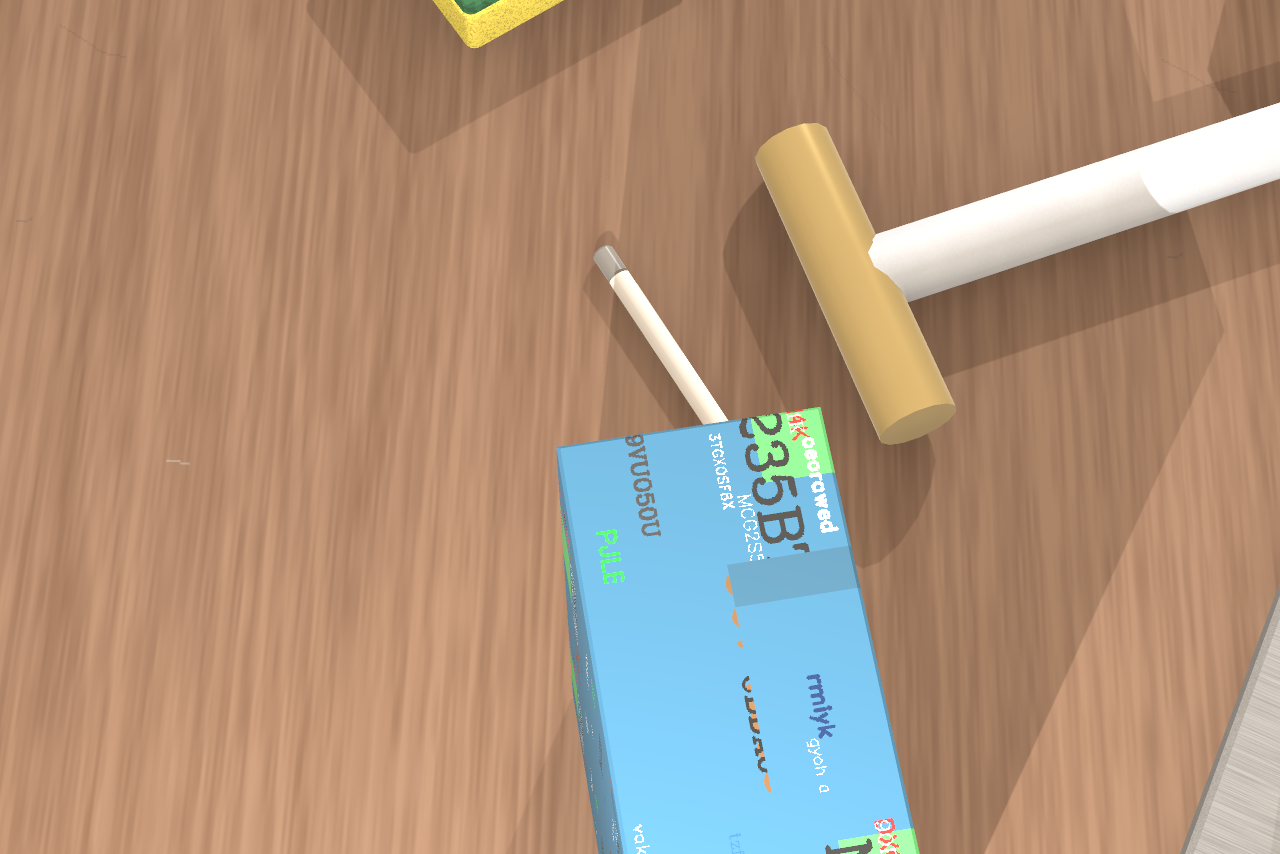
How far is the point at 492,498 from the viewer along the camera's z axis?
0.66 metres

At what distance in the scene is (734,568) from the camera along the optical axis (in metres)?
0.43

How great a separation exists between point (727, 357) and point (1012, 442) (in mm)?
98

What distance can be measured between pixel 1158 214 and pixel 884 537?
0.485 ft

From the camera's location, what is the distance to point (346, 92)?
715mm

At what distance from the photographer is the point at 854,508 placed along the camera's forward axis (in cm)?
65.7

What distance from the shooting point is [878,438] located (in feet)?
2.19

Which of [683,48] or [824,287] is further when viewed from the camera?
[683,48]

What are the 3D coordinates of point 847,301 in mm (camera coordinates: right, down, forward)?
(68, -41, 658)

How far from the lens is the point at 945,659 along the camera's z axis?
637 millimetres

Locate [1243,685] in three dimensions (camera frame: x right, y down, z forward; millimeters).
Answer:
(188, 81, 631)

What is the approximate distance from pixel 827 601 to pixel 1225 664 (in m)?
0.26

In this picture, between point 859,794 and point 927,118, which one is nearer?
point 859,794

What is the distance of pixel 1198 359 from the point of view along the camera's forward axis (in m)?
0.68

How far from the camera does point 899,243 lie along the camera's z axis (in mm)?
665

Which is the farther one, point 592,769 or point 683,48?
point 683,48

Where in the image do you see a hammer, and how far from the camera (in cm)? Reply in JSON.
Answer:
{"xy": [976, 242], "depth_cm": 66.7}

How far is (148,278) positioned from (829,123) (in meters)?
0.24
